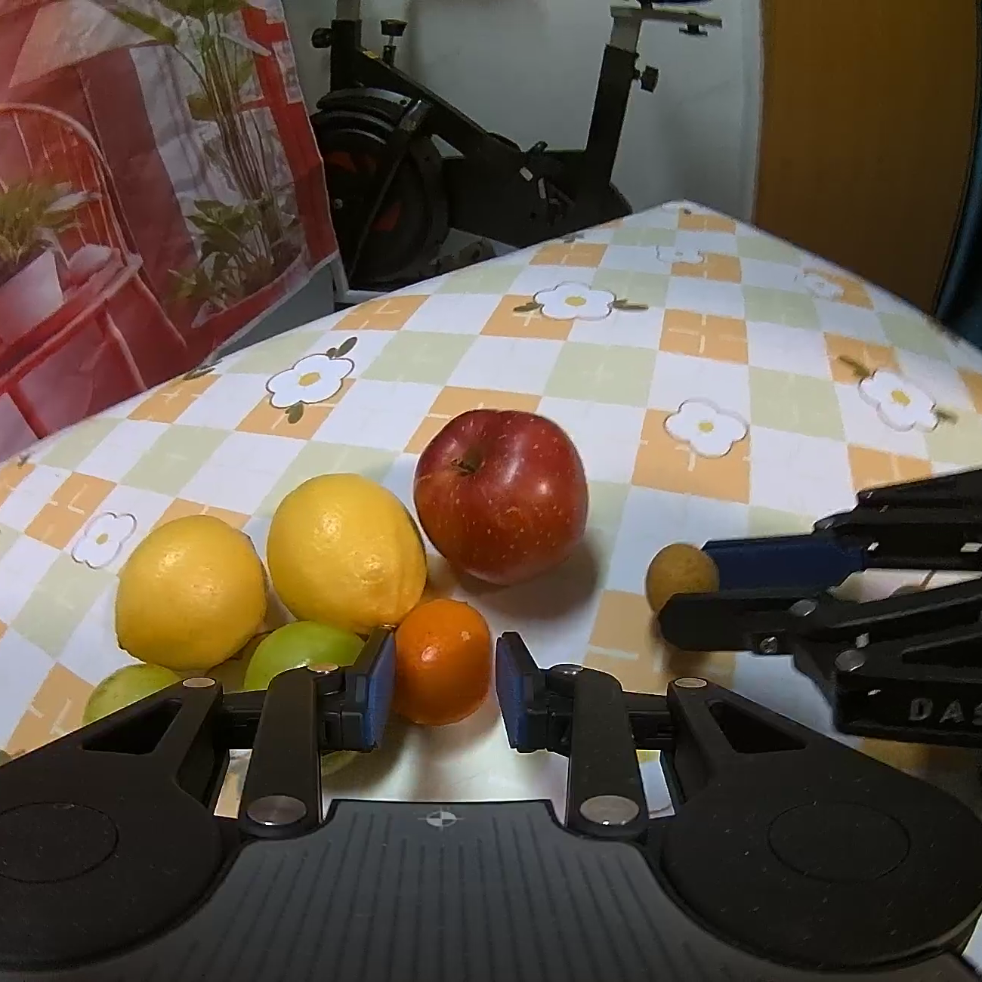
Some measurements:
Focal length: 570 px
Edge to edge, the red apple near <501, 501> spans 0.060 metres.
Measured from the camera, the exercise bike near <476, 174> is 1.041 metres away.
The actual distance between the exercise bike near <476, 174> and the checked flower tablecloth near <680, 362> is close to 0.977 metres.
The depth of the red apple near <501, 501> is 0.178 metres.
